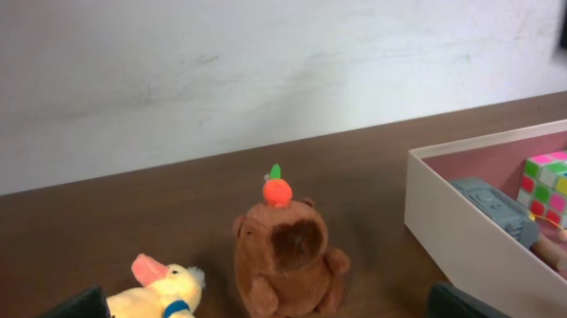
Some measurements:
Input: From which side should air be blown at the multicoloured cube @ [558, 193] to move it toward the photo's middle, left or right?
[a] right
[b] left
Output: a
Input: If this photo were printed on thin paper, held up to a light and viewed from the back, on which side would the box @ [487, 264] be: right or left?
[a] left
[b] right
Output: a
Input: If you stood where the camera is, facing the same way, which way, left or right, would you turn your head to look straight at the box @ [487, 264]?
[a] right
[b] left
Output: a
